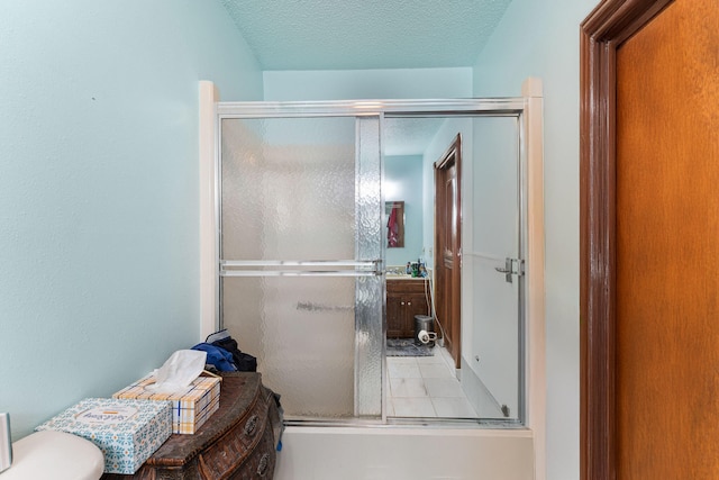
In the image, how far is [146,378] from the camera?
106 cm

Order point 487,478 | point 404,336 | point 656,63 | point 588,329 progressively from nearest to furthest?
point 656,63, point 588,329, point 487,478, point 404,336

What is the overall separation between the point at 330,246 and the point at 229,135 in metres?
0.81

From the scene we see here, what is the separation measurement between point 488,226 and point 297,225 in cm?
123

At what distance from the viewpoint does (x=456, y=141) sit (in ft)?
8.70

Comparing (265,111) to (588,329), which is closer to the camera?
(588,329)

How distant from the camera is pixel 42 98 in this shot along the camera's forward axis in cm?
77

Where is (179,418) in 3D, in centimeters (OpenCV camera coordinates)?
(-51, 51, 86)

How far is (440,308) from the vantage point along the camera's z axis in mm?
3410

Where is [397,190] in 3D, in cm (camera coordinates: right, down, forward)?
(53, -69, 427)

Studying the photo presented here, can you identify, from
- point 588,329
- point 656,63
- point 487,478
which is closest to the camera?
point 656,63

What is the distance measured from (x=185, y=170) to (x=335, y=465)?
160 cm

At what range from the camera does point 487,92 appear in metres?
2.18

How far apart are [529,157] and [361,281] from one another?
1.05 meters

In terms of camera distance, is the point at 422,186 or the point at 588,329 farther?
the point at 422,186

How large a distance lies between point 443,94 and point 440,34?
0.54 metres

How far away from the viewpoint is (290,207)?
1.66 metres

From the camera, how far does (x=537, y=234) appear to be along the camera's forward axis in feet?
4.82

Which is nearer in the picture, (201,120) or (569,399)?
(569,399)

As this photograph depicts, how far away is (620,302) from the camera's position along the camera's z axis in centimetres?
104

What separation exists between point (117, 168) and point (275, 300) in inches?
36.9

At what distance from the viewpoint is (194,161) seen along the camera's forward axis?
1.49 metres

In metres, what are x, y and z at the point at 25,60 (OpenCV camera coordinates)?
(-0.81, -0.44, 0.74)
